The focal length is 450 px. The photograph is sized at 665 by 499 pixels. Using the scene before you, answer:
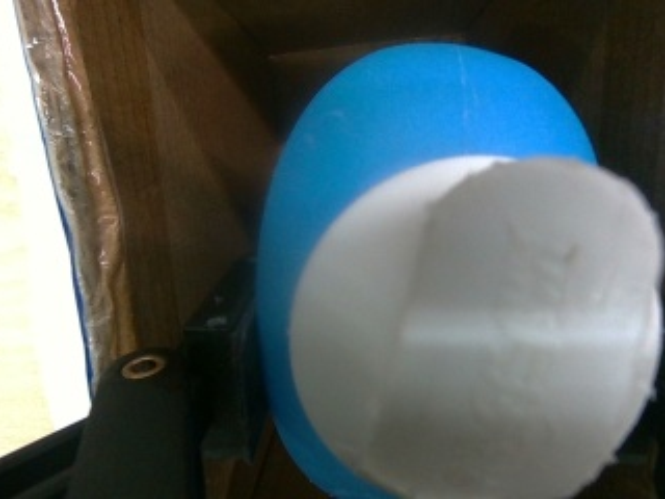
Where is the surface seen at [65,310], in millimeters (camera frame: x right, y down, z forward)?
(-143, 33, 252)

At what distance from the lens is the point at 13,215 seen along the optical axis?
0.812 ft

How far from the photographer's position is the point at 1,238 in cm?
25.1

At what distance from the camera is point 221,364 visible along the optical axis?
0.07 m

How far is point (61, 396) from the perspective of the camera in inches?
10.50

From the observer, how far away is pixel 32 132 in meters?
0.24

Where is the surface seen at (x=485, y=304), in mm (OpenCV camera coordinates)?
(19, 7, 56)

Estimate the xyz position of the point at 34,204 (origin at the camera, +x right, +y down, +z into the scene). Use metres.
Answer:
(-0.153, -0.023, 0.242)

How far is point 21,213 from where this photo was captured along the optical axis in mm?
246

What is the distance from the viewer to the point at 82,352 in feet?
0.85

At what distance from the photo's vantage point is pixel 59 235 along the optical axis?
245 mm

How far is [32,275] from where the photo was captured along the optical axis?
0.830 feet
